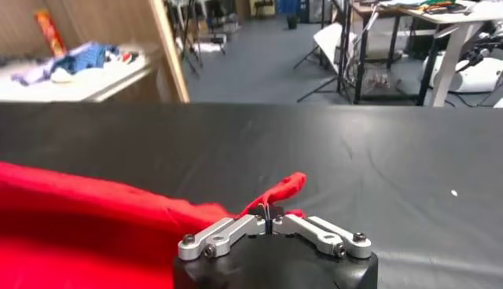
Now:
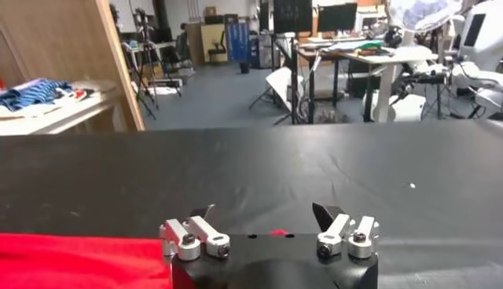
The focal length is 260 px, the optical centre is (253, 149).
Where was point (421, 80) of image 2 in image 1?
[501, 45]
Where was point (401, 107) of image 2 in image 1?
[471, 74]
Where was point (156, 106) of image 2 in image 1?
[200, 64]
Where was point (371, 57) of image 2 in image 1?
[440, 16]
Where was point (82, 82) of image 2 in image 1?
[129, 45]
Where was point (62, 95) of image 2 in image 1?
[110, 59]
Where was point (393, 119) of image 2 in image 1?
[457, 89]
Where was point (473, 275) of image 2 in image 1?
out of view
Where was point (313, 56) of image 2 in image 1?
[369, 13]
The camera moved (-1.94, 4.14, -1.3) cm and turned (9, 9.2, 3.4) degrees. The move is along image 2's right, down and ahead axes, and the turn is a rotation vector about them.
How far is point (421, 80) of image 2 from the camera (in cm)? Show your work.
Match in image 1: (501, 45)
Lens distortion: small
Corrected for the turn = (501, 45) rotated by (-9, -9.2, -3.4) degrees = (418, 88)
Shift in y = 88 - 80 = 8 px, too small to triangulate
Depth by eye ~ 123.6 cm
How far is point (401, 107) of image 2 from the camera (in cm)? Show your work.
Match in image 1: (471, 74)
Lens distortion: small
Corrected for the turn = (471, 74) rotated by (-9, -9.2, -3.4) degrees = (399, 112)
Shift in y = 112 - 107 = 5 px, too small to triangulate
Depth by eye ~ 244.7 cm
